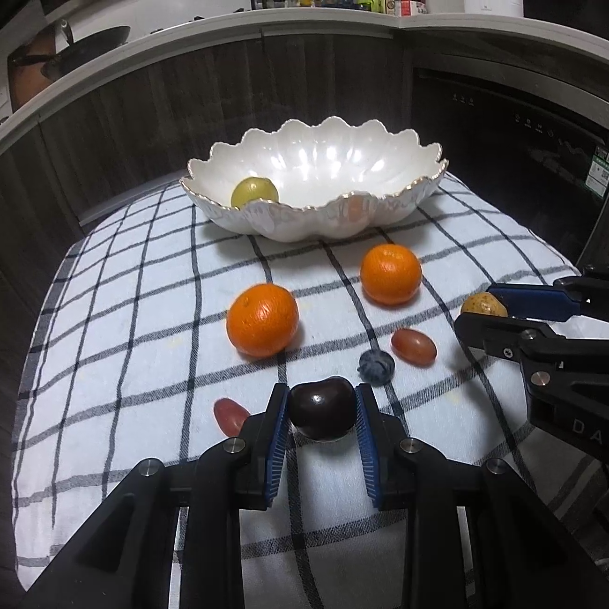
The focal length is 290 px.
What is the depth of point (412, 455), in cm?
7.0
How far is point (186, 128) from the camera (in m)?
0.528
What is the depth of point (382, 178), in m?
0.331
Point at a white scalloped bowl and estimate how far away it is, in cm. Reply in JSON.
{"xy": [342, 178], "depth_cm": 35.0}
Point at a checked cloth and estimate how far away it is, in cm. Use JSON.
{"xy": [131, 360], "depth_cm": 18.2}
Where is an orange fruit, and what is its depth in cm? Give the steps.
Pixel: (263, 315)
Edges: (244, 352), (281, 287)
Apparent size = √((281 − 244)² + (352 − 287)²) = 75 px
True size ≈ 4.5 cm
Depth = focal length × true size / apparent size = 290 × 4.5 / 75 = 17.4 cm
